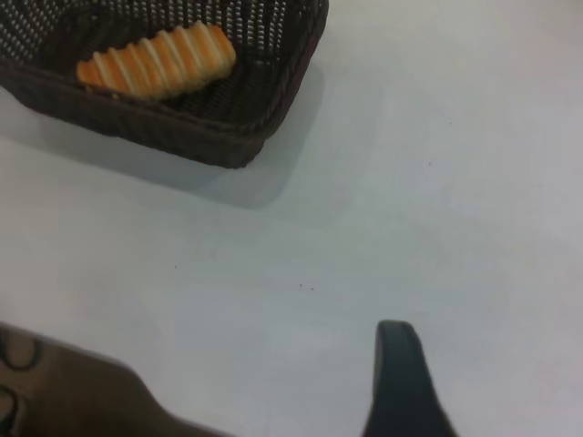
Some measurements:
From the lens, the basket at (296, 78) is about 46.0 centimeters away.
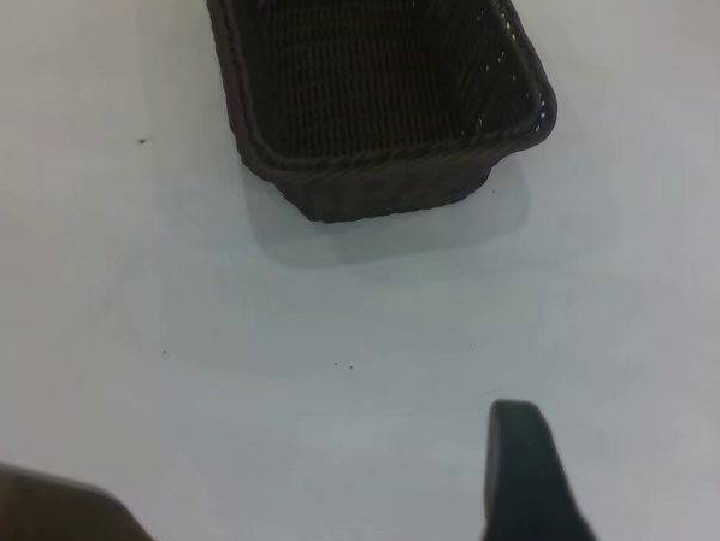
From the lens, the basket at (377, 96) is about 56.4 centimeters away.
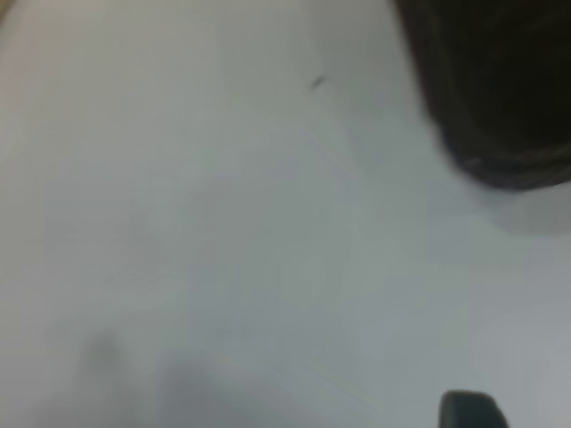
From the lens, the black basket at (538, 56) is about 43.1 centimeters away.
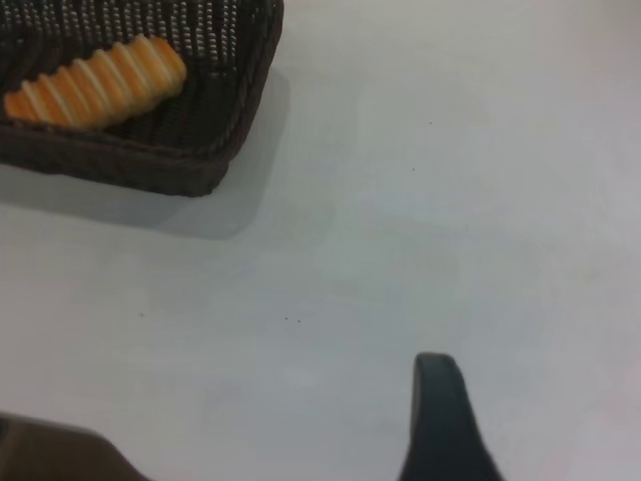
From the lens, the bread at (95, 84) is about 48.2 centimeters away.
